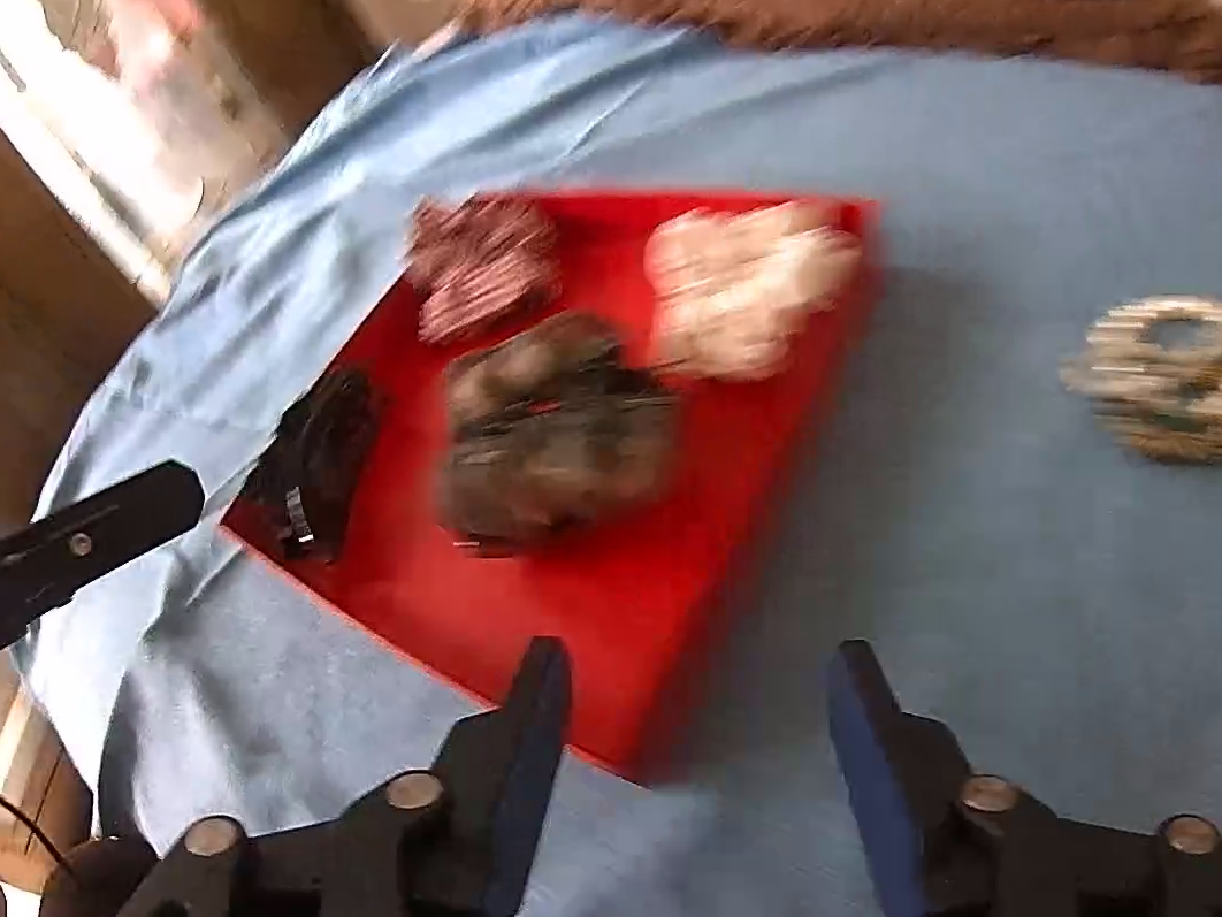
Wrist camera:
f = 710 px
Grasp planning: width of the grey-brown furry clip? Roughly is fine.
Answer:
8 centimetres
The red tray or the checked scrunchie at <478, 266>, which one's closer?
Answer:
the red tray
Which lies at a shorter distance from the camera: the white scrunchie at <748, 292> or the grey-brown furry clip?
Answer:
the grey-brown furry clip
